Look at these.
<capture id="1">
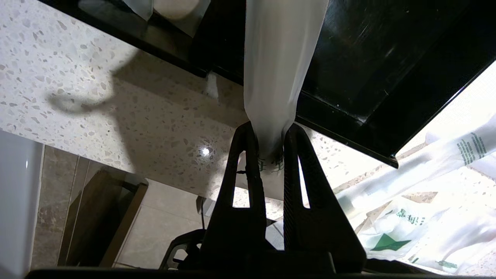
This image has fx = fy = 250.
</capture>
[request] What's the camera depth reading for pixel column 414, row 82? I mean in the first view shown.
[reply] 16.2 centimeters
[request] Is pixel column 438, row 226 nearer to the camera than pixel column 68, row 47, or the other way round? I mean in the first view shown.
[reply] Pixel column 68, row 47
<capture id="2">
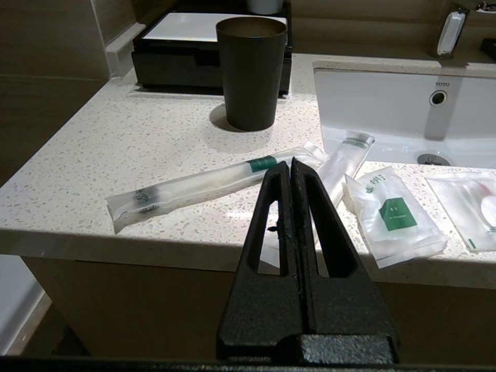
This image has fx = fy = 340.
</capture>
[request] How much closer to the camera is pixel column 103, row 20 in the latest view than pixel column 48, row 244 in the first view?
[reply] 15.6 centimeters
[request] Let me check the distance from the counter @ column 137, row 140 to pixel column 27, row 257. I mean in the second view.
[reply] 16.1 centimeters
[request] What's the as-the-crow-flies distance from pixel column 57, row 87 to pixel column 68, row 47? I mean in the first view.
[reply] 3.1 centimeters
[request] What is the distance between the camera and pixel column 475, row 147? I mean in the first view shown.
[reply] 20.2 centimeters
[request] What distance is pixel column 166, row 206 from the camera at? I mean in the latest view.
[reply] 31.2 centimeters
